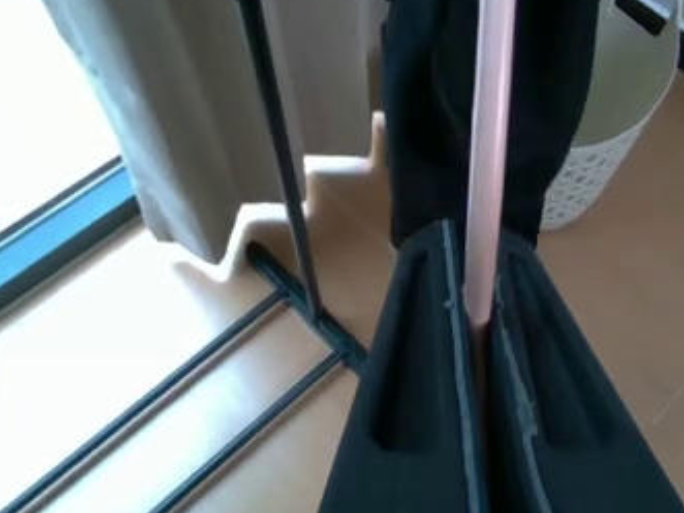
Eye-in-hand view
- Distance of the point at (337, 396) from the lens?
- about 1133 millimetres
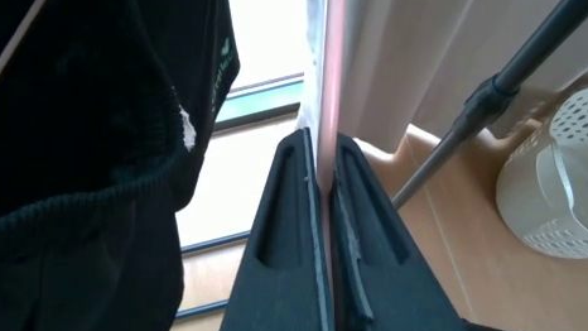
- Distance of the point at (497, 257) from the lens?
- about 1065 millimetres
